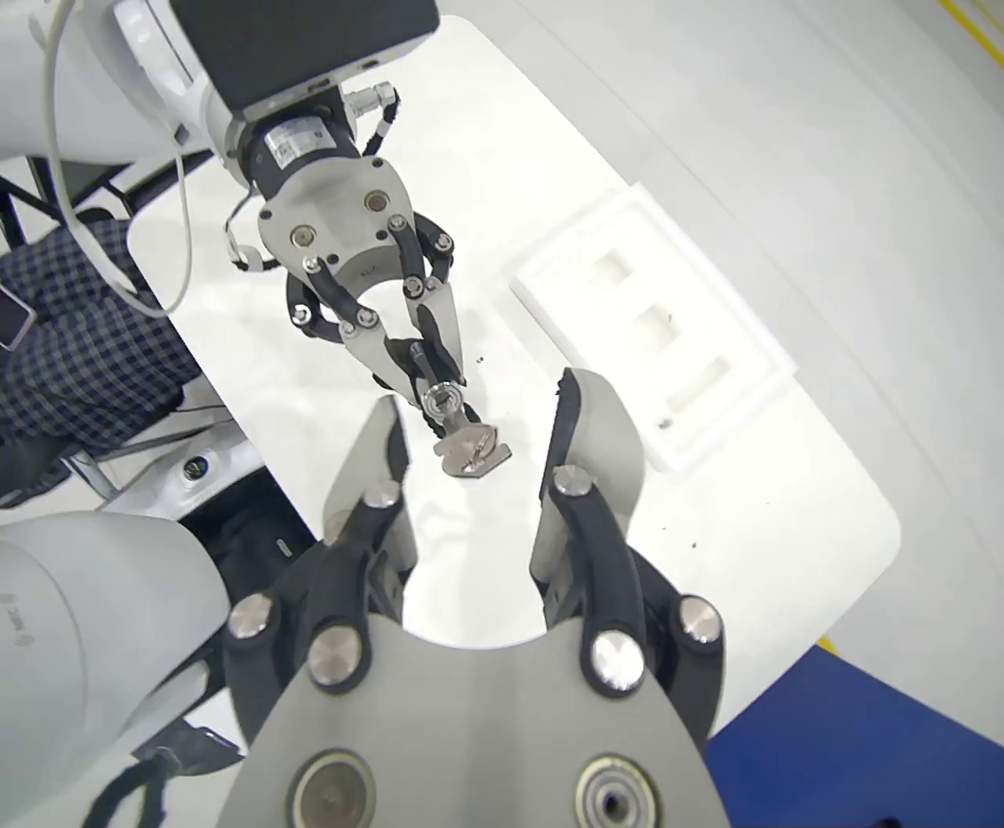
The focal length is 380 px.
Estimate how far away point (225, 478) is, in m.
0.685
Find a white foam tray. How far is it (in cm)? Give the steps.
Position in the image: (632, 303)
Edge pixels: (570, 226), (736, 430)
Span in pixels = √((736 − 570)² + (430 − 226)²) = 263 px
Real span ≈ 31.3 cm
Depth = focal length × real span / span in pixels = 380 × 31.3 / 263 = 45.2 cm
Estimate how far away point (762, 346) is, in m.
0.441
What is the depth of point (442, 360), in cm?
18.0
